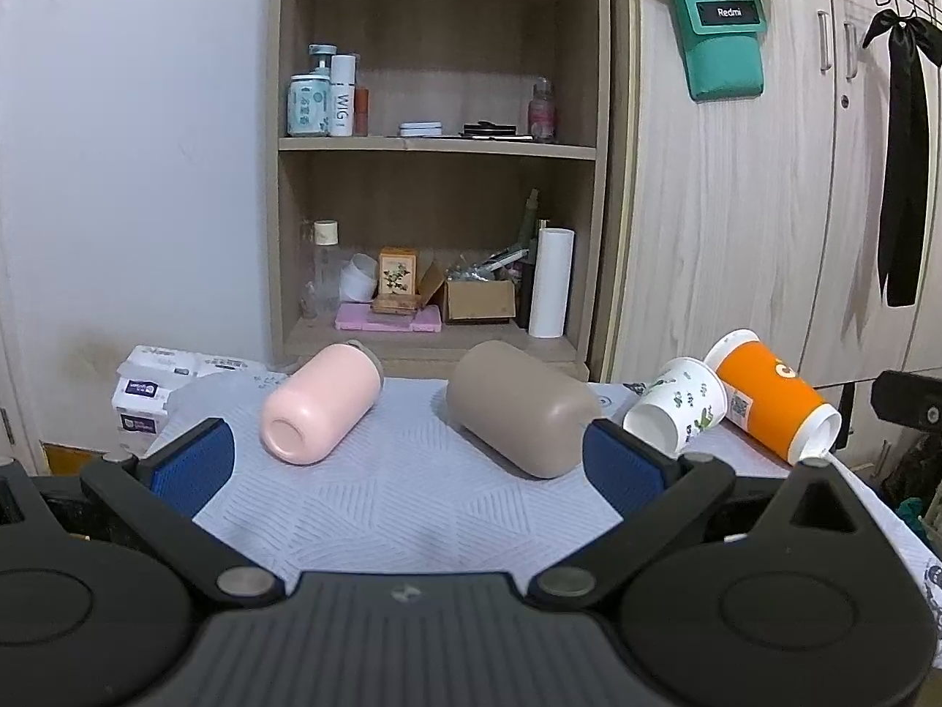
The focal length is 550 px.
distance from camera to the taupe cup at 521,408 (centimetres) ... 37
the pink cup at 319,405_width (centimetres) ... 6
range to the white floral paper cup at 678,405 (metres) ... 0.38
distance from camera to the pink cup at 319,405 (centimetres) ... 38
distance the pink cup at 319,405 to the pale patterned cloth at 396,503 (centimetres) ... 9
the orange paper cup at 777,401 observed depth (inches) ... 15
